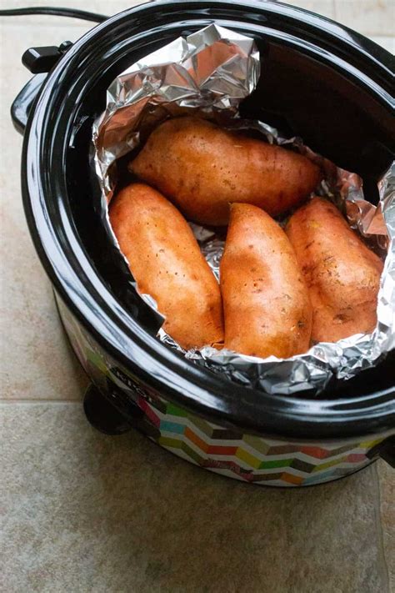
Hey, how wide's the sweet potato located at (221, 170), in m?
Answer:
0.078
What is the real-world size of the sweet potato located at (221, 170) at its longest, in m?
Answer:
0.151
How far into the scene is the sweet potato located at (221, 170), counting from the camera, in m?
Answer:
0.845
